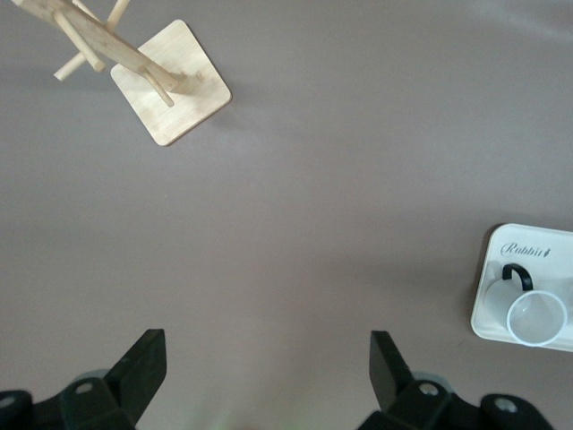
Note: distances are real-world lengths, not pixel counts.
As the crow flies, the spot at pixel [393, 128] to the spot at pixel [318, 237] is 24 centimetres.
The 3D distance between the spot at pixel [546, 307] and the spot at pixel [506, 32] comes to 47 centimetres.
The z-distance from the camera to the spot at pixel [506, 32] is 58 centimetres.
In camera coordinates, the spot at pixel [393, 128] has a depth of 61 centimetres.
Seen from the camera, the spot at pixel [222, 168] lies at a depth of 63 centimetres.
